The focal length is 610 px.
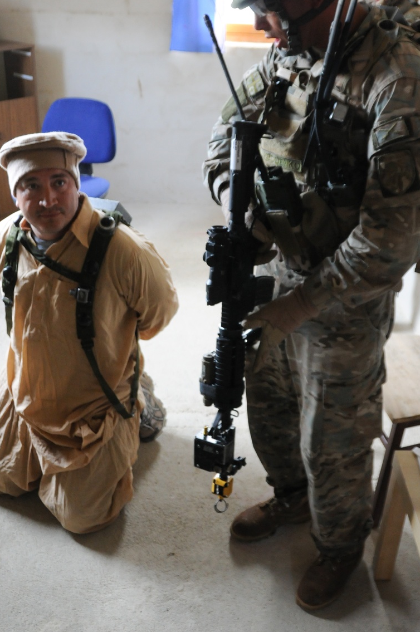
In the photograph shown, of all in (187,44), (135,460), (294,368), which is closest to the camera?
(294,368)

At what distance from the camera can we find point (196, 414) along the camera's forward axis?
96.4 inches

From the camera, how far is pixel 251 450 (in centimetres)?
228

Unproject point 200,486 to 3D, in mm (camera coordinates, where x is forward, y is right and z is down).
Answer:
(2091, -30, 574)

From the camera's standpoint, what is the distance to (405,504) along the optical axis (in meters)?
1.47

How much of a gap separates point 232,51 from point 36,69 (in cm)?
138

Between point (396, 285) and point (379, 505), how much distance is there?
883 mm

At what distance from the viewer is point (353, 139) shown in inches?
47.5

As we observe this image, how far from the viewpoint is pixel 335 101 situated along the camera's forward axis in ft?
4.01

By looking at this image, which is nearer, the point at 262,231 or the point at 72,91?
the point at 262,231

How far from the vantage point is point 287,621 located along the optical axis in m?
1.64

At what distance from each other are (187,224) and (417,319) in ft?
6.17

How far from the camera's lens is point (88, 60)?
166 inches

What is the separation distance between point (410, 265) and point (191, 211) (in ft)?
11.1

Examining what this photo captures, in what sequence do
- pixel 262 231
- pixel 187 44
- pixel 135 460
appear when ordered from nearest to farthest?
pixel 262 231
pixel 135 460
pixel 187 44

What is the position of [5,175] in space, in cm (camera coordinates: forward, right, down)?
(395, -133, -92)

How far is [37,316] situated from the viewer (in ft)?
5.84

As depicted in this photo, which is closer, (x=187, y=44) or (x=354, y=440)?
(x=354, y=440)

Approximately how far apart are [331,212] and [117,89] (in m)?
3.45

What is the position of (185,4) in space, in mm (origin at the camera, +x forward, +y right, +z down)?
(3947, -164, -2061)

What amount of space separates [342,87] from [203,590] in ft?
4.44

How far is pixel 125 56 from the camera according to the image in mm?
4203
